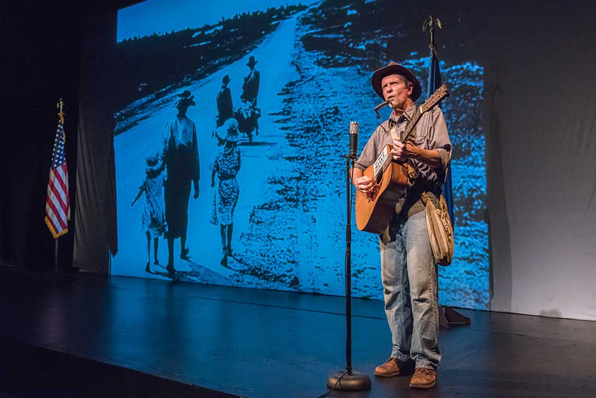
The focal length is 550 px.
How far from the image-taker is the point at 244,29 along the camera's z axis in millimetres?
6500

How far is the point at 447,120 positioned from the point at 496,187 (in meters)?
0.76

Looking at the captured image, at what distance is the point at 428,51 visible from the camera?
5.08 metres

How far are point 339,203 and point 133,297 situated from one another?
2299 millimetres

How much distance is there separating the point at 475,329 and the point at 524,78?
2.12 m

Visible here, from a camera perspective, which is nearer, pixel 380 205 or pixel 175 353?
pixel 380 205

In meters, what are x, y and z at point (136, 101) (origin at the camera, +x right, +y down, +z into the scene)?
(-2.24, -1.35, 7.60)

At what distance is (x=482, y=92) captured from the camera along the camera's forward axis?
4.75 m

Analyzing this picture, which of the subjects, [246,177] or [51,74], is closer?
[246,177]

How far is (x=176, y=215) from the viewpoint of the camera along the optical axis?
701 cm

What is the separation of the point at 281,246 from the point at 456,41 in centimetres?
271

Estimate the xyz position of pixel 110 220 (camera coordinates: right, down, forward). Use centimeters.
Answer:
(-267, 30, 783)

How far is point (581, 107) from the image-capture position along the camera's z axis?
4.31 meters

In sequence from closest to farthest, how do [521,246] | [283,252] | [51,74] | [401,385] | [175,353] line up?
[401,385]
[175,353]
[521,246]
[283,252]
[51,74]

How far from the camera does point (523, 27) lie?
4.57 meters

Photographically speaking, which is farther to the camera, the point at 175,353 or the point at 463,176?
the point at 463,176

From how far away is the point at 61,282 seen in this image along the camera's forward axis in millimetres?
6816

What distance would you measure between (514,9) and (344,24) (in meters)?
1.69

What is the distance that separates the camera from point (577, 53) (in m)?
4.34

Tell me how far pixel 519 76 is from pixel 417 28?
1.08 m

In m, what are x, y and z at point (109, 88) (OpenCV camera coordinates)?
(-2.73, -1.60, 7.96)

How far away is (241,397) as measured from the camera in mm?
2402

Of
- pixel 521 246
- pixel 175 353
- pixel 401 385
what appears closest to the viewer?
pixel 401 385
